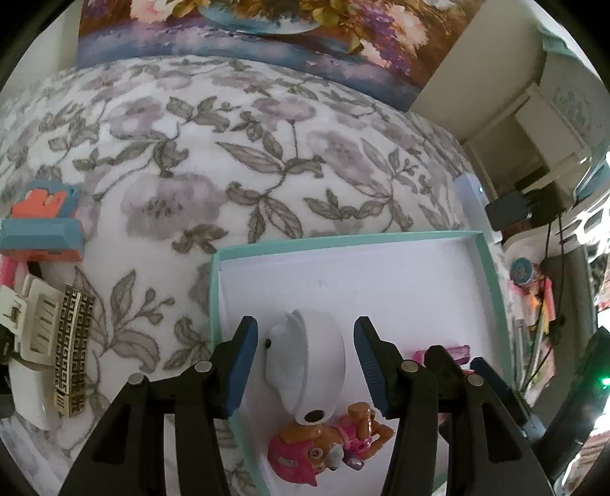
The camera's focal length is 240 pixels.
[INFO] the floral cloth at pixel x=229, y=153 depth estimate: 16.9 cm
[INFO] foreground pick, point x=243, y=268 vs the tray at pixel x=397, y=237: Point x=243, y=268
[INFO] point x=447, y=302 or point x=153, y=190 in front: Point x=153, y=190
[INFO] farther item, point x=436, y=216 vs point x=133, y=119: Point x=436, y=216
